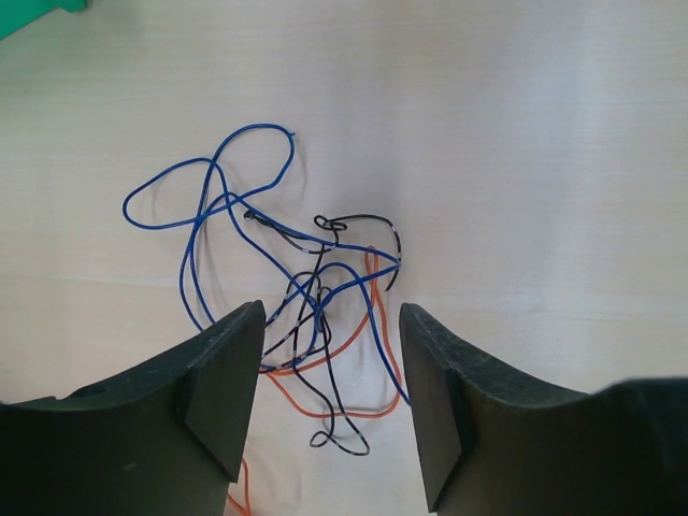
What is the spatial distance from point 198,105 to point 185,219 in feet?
0.202

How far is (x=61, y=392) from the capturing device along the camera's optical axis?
261 mm

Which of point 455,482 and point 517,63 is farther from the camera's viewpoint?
point 517,63

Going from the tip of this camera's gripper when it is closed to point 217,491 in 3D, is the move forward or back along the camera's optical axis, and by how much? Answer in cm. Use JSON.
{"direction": "back", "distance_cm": 5.2}

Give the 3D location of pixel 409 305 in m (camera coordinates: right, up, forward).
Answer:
(0.020, -0.014, 0.138)

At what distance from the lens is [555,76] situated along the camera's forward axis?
0.630 ft

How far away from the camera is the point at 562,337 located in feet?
0.671

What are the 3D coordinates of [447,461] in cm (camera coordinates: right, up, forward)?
(1.9, -3.8, 8.1)

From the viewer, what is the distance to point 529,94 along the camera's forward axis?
19.5 cm

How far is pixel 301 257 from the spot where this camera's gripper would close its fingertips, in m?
0.078

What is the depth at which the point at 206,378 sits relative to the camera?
90 millimetres

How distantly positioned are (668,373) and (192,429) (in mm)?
218

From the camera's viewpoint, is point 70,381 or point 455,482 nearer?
point 455,482

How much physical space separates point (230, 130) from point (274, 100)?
1.12 inches

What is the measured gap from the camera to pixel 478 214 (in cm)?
20.5

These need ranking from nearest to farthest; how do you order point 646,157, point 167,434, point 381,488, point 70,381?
point 167,434, point 646,157, point 381,488, point 70,381

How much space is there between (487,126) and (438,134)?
2.3cm

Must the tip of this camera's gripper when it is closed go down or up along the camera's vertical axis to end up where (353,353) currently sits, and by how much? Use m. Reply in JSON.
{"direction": "down", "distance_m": 0.031}

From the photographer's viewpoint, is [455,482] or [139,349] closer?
[455,482]

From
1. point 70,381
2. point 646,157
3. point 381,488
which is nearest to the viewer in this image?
point 646,157

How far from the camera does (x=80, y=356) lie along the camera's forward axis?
0.837 ft

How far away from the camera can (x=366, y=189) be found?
0.213 meters

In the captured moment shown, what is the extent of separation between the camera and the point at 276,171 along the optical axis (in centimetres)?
22.0

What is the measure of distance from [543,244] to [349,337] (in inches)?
4.21

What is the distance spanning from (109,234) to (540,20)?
250mm

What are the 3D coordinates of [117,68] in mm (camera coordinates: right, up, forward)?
(-126, 108, 229)

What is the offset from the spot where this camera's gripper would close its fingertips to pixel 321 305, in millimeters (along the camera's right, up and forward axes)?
(-8, -6, 74)
